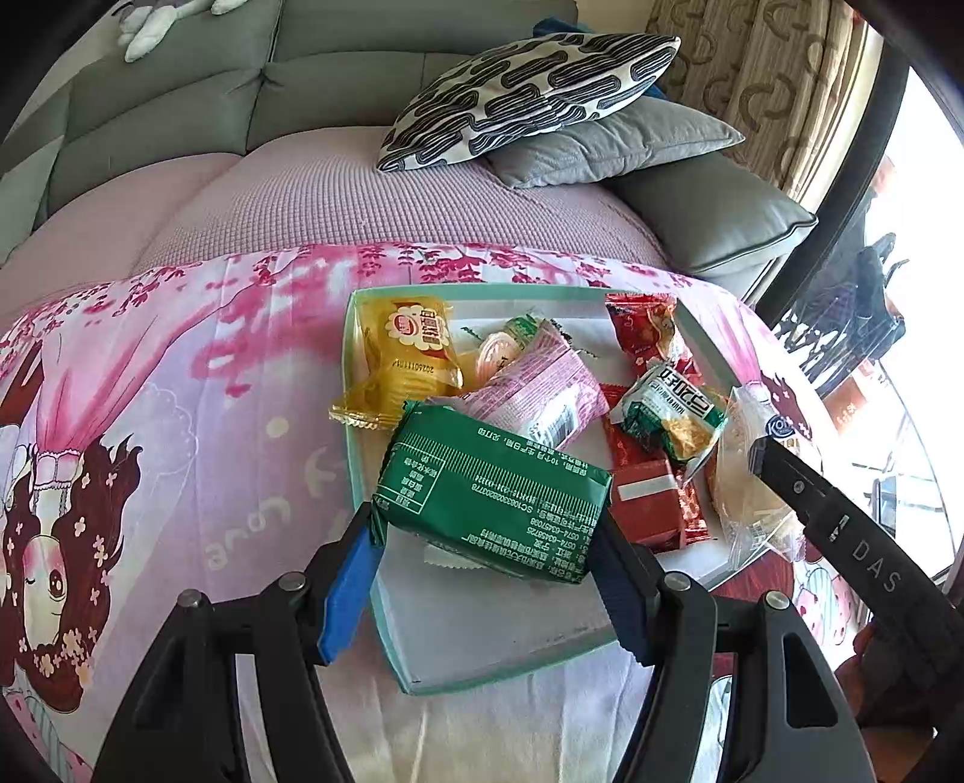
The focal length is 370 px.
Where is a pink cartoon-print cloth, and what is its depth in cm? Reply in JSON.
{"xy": [172, 452], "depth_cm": 16.3}
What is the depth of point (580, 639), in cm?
15.4
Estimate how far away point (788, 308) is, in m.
0.74
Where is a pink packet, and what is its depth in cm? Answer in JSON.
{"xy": [547, 395], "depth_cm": 16.0}
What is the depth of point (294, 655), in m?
0.05
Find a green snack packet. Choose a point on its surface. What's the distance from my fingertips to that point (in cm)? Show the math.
Where the fingertips would meet: pixel (479, 511), depth ≈ 13.1 cm
Green snack packet: pixel (497, 499), depth ≈ 10.3 cm
Ahead = object depth - fingertip depth = 10.3 - 13.1 = -2.8 cm
Right of the fingertips ≈ 0.5 cm
Down from the fingertips ≈ -1.1 cm
Total distance = √(ahead² + right² + down²) = √((-2.8)² + 0.5² + (-1.1)²) = 3.0 cm
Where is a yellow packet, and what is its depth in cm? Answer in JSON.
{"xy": [410, 355], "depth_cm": 17.1}
